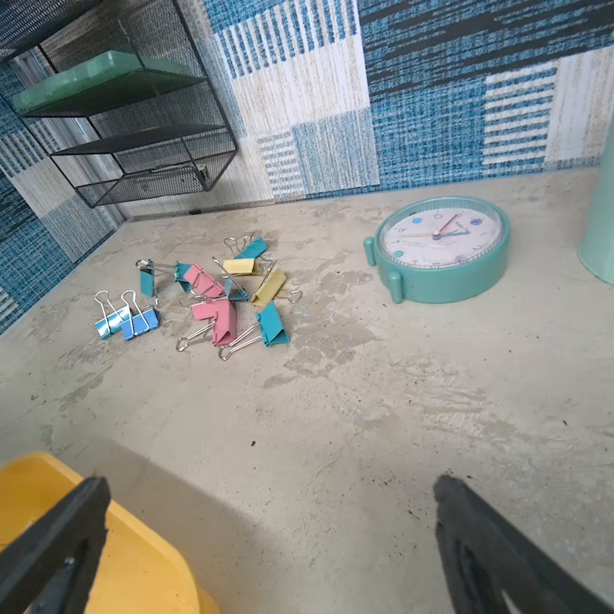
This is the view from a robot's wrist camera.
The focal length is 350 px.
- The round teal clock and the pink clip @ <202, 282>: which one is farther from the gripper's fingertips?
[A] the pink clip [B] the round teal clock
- [A]
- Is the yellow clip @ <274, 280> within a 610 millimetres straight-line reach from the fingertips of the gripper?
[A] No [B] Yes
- [B]
